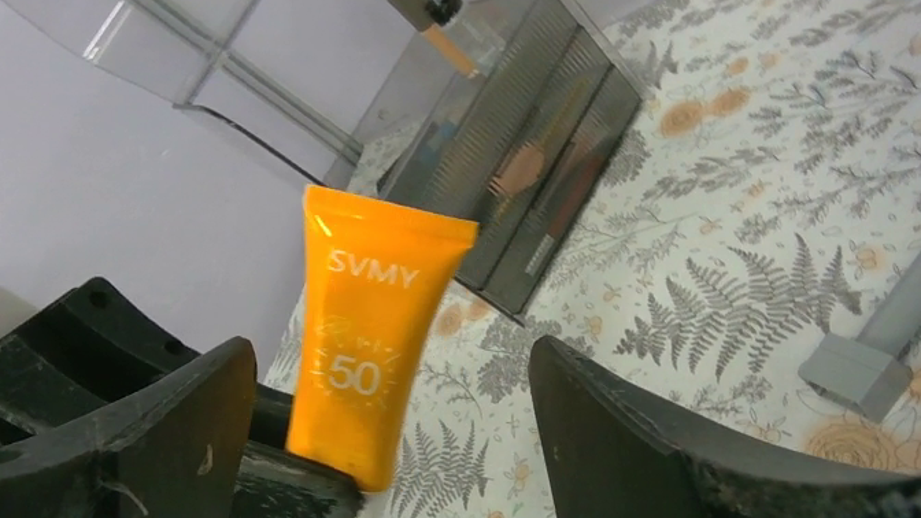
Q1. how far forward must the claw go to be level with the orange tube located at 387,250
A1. Still 24 millimetres.

